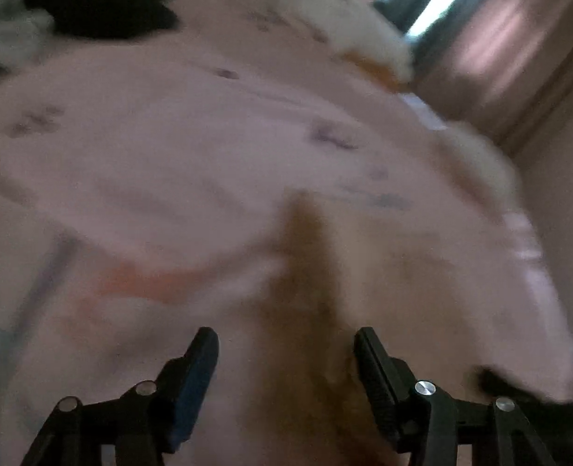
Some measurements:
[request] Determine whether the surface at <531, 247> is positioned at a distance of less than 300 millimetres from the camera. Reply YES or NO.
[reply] NO
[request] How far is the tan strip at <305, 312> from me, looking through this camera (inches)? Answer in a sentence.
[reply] Relative to the camera, the tan strip at <305, 312> sits at a depth of 6.4 inches.
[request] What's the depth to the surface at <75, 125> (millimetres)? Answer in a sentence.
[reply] Relative to the camera, the surface at <75, 125> sits at a depth of 165 millimetres.
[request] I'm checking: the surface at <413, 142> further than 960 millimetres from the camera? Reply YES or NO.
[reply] NO
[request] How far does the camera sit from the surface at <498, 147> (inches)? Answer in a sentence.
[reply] The surface at <498, 147> lies at roughly 51.0 inches from the camera.
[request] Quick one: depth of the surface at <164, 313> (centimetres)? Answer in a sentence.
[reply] The z-distance from the camera to the surface at <164, 313> is 12.1 centimetres.
